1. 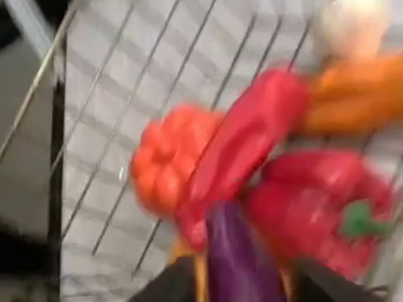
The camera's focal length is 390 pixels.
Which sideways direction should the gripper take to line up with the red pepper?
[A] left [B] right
B
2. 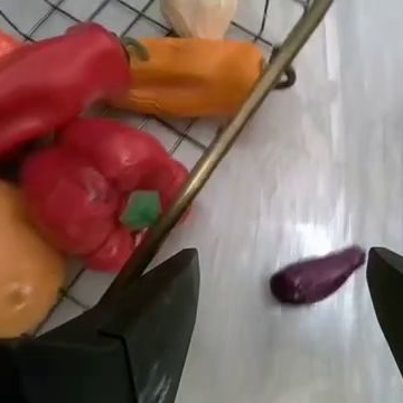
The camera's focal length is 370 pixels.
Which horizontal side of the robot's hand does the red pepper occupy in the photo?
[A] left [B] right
A
